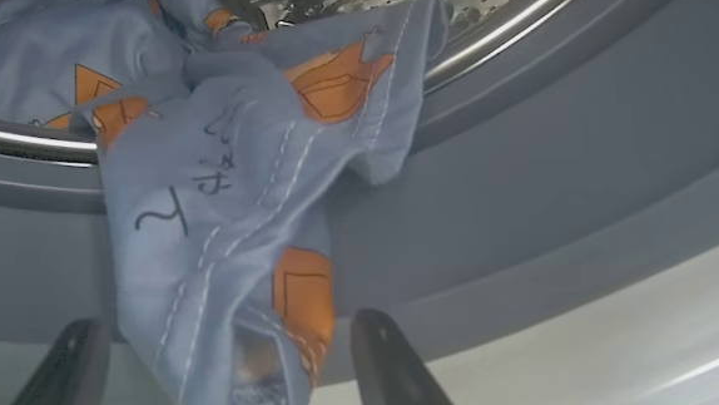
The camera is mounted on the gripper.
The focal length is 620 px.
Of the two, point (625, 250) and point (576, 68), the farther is point (576, 68).
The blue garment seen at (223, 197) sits 12 centimetres from the camera.
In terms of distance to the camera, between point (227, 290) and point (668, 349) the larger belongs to point (668, 349).
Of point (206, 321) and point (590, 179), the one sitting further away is point (590, 179).
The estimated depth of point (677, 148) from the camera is 13 centimetres.
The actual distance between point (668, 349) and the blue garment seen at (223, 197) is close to 13 centimetres.
